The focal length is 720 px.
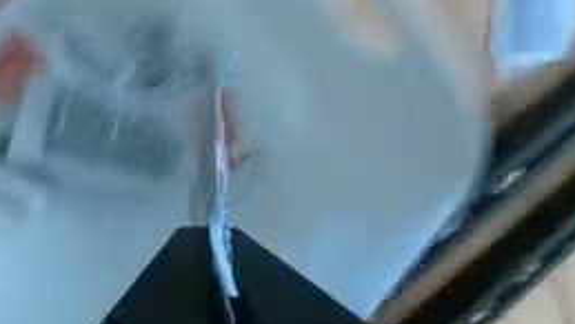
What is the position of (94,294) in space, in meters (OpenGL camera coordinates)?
(-0.071, -0.049, -0.257)

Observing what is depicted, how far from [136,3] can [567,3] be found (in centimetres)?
25.1

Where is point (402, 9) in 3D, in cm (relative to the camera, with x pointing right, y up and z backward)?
(4.9, 6.8, -33.3)

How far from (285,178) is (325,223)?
0.079 ft

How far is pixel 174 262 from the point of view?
0.297 ft

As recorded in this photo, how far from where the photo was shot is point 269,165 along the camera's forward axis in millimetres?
280

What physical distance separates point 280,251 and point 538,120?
0.637 feet

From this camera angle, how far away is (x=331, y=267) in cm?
25.9

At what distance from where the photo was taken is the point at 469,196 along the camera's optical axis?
377 millimetres

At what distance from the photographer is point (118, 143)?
0.812ft

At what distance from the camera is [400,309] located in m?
0.375

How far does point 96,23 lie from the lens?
233 millimetres

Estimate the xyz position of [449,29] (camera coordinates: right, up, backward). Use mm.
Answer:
(73, 62, -356)

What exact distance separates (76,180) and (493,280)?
0.250 m

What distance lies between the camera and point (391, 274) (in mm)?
253

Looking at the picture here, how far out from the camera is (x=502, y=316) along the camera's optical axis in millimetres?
421
